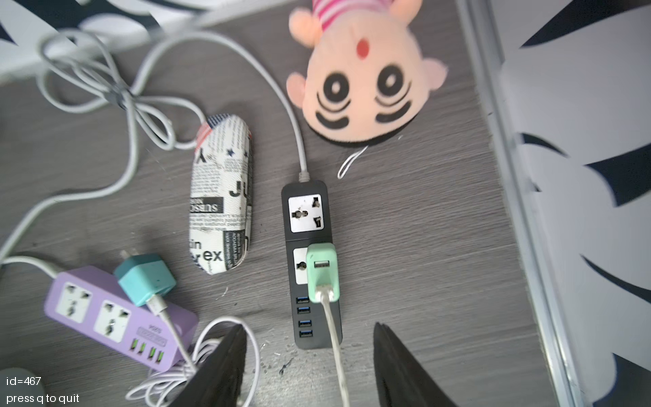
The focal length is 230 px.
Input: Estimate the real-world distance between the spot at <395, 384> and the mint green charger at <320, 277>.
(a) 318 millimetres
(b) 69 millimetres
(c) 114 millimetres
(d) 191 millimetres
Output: c
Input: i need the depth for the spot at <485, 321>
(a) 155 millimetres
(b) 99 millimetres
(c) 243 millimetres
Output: c
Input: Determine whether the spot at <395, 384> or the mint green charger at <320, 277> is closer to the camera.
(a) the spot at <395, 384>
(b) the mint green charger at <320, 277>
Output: a
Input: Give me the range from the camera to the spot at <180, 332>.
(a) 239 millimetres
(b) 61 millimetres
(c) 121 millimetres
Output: a
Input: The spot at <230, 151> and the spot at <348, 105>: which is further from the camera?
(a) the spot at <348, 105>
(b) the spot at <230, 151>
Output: b
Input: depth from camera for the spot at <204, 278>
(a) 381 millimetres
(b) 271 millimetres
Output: b
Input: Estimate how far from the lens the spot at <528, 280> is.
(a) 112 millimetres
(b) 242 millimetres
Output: b
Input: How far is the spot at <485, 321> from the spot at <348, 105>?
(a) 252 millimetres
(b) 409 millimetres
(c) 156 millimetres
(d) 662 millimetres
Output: a
